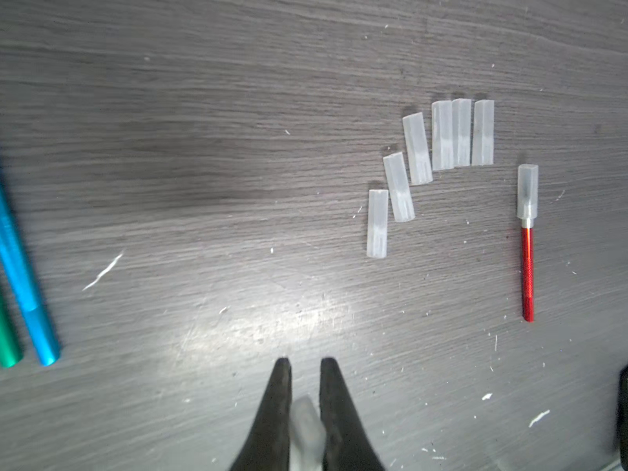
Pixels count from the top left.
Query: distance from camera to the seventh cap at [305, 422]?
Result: 3.0 in
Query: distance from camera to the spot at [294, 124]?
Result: 5.5 in
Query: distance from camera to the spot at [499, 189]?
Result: 8.3 in
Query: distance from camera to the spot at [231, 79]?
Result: 4.9 in
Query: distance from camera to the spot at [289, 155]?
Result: 5.6 in
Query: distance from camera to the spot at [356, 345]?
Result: 7.6 in
